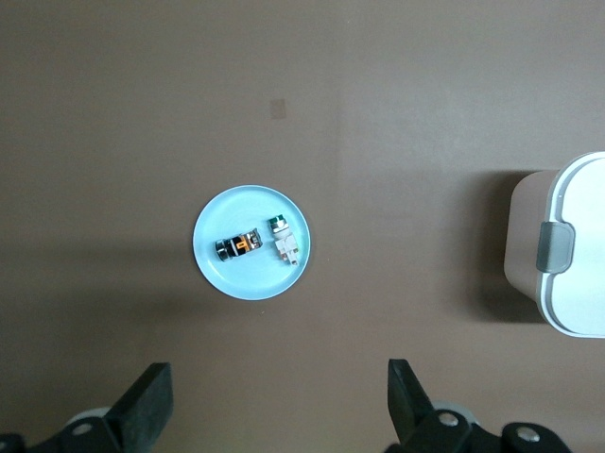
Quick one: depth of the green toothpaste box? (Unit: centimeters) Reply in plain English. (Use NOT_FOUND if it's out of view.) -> NOT_FOUND
what is distance between pixel (437, 307) and pixel (60, 289)
(Unit: centimeters) Reply in plain English. -> Estimated: 62.5 centimeters.
Depth to pixel (132, 61), please. (Unit: centimeters) Reply in plain English. -> It's roughly 55.1 centimeters from the lens.
Pixel (501, 318) from the white-and-green component at (284, 247), distance? (Unit: centimeters) Reply in plain English. (Use NOT_FOUND if it's out of view.) -> They're about 39.3 centimeters apart.
What's the depth to the light blue plate? (Unit: centimeters) Reply in plain English. (Use NOT_FOUND if it's out of view.) -> 59.8 centimeters or so.
Locate a white box with one point. (Use NOT_FOUND if it's out of view.) -> (579, 247)
